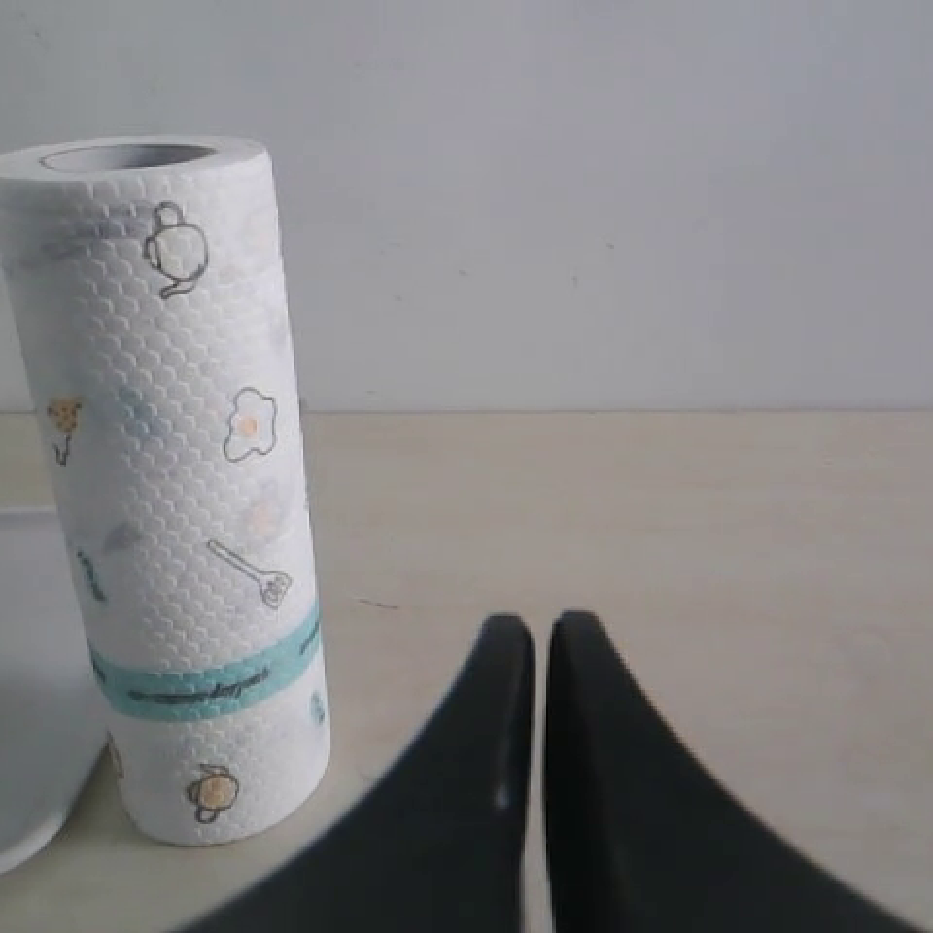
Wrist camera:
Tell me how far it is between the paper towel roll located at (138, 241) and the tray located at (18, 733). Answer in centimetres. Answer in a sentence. The distance of the paper towel roll located at (138, 241) from the tray located at (18, 733) is about 26.0cm.
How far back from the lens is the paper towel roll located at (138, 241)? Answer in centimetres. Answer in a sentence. Relative to the camera, the paper towel roll located at (138, 241) sits at a depth of 27.3cm.
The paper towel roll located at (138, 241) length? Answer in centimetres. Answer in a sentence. Lengthwise, the paper towel roll located at (138, 241) comes in at around 25.6cm.
